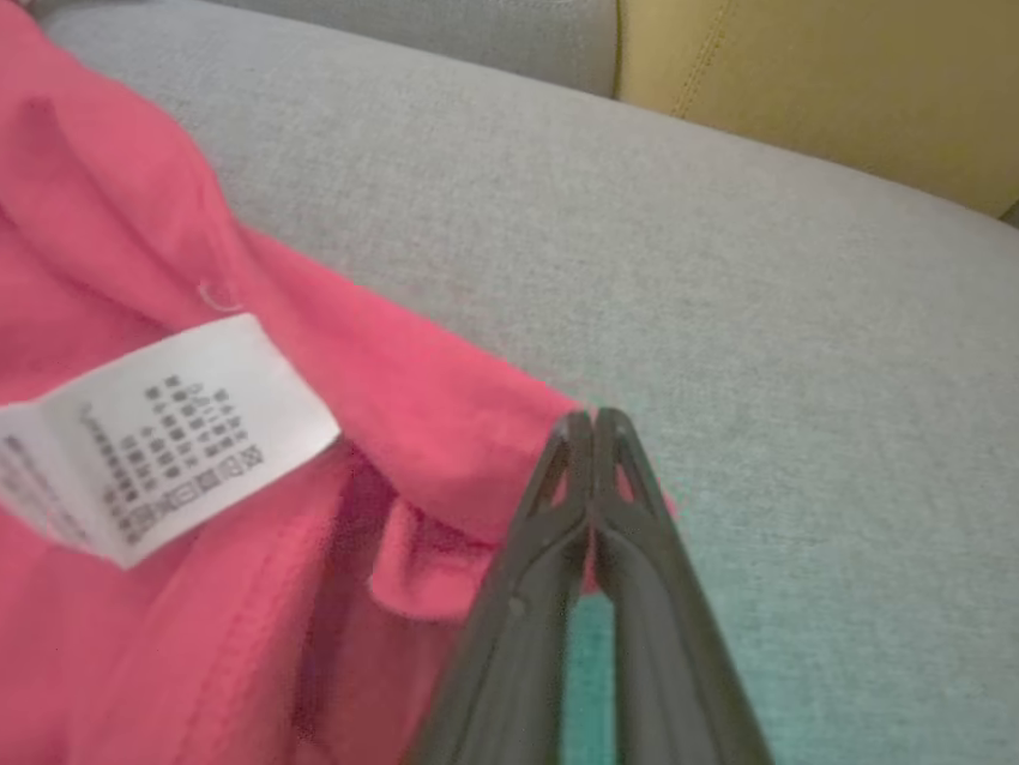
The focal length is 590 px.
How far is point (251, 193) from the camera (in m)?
0.164
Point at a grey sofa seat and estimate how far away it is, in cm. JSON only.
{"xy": [1007, 583], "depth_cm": 17.1}
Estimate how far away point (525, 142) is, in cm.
22.1
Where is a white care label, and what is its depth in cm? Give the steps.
Position in the image: (122, 457)
Endpoints: (108, 363), (167, 541)
Span in the image = √((167 - 108)² + (541 - 363)²) = 188 px
True span ≈ 2.7 cm
Depth = focal length · true span / span in the image = 590 · 2.7 / 188 = 8.5 cm
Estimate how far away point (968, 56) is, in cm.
33.6
